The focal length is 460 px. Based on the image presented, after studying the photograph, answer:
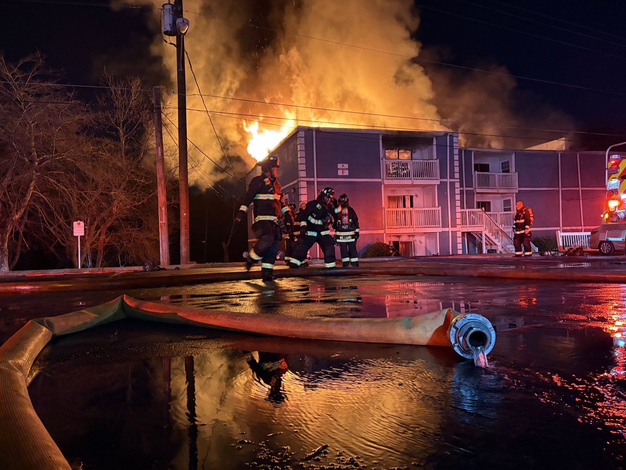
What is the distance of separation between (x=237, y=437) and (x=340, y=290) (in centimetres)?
516

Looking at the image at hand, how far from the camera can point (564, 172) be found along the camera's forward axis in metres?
25.6

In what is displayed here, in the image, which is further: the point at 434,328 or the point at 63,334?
the point at 63,334

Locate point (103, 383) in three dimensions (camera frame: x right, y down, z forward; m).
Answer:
(-1.16, 0.82, 2.56)

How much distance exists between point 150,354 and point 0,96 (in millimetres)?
18424

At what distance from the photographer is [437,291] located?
639 centimetres

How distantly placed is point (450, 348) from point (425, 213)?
20.6 meters

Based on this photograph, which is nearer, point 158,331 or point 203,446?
point 203,446

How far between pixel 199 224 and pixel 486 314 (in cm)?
5036

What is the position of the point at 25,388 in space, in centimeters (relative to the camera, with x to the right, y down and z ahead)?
(-136, 73, 219)

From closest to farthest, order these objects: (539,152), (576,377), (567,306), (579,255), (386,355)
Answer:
(576,377) < (386,355) < (567,306) < (579,255) < (539,152)

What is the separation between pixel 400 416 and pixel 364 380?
537mm

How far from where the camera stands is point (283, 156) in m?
24.8

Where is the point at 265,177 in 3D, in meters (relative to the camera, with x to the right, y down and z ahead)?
(-0.85, -1.04, 8.37)

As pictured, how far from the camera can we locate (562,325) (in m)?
3.72

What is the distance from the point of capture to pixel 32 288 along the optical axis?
7.90m

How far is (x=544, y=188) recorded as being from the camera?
25.4 m

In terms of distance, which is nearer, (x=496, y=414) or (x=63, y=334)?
(x=496, y=414)

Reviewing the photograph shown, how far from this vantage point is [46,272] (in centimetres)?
1499

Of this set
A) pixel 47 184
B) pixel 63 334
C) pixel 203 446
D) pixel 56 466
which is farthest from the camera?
pixel 47 184

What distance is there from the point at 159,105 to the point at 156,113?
1.07ft

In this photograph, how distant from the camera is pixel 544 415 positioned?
1869 millimetres

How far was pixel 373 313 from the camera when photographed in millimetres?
4508
